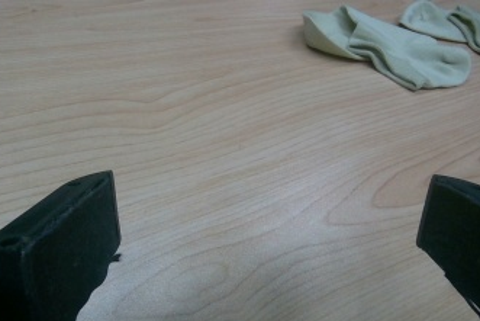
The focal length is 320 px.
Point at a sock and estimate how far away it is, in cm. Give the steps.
Location: (424, 64)
Endpoints: (305, 20), (464, 80)
Apparent size = √((464 - 305)² + (80 - 20)²) = 170 px
Real size ≈ 13.7 cm
Depth = focal length × real size / apparent size = 320 × 13.7 / 170 = 25.8 cm
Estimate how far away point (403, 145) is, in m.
0.194
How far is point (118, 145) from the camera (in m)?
0.171
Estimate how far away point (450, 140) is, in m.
0.202
